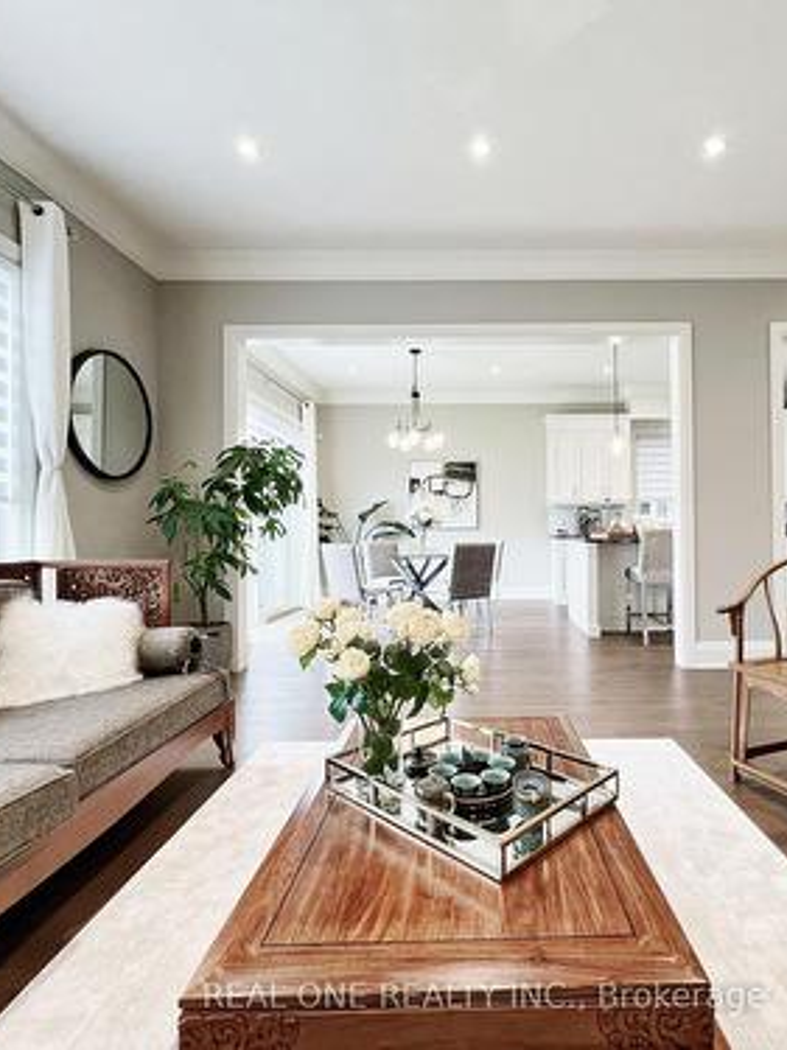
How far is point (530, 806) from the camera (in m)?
1.318
